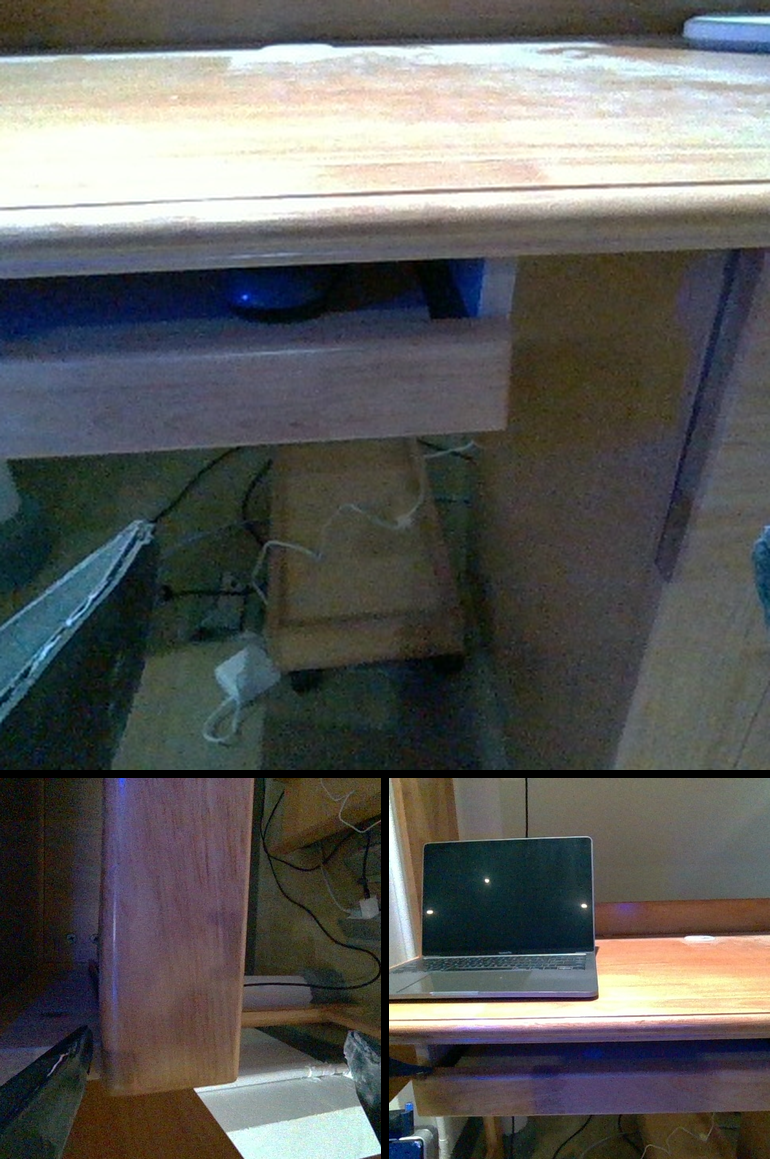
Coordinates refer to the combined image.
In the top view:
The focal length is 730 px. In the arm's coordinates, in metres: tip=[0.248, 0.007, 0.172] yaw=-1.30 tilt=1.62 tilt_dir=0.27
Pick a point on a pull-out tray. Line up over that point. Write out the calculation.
Pull-out tray: at (151, 387)
Going straight down, the gripper lands at: (447, 611)
Offset right in the picture ≈ -0.103 m
Offset up in the picture ≈ 0.173 m
Picture right, in the arm's axes = (cos(yaw), sin(yaw)) = (cos(-1.30), sin(-1.30)) = (0.267, -0.964)
Picture up, in the arm's axes = (-sin(yaw), cos(yaw)) = (0.964, 0.267)
Move = offset right * picture right + offset up * picture up = -0.103 * (0.267, -0.964) + 0.173 * (0.964, 0.267) = (0.139, 0.145) m
New position = tip + move = (0.248, 0.007) + (0.139, 0.145) = (0.387, 0.152) m
Length of the move = sqrt(0.139^2 + 0.145^2) = 0.201 m
Lined up to begin with (within 0.02 m)? 0.201 >= 0.02, so no
